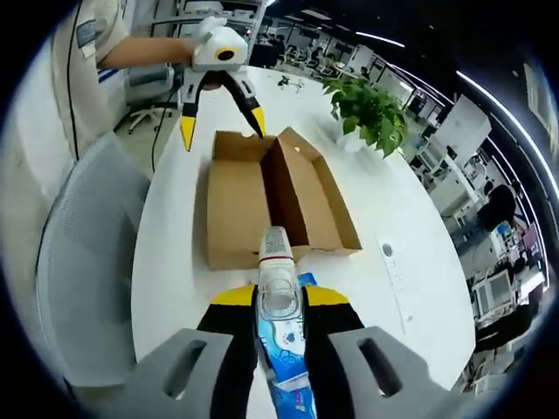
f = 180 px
The estimated depth of the open cardboard shoe box at <236, 209> from the camera is 14.9 inches.
In the depth comparison of the blue wipes pack at <285, 354> and the white tube at <273, 253>, the closer one is the white tube.
Judging by eye, the potted plant at <367, 105> is 19.7 inches from the camera.
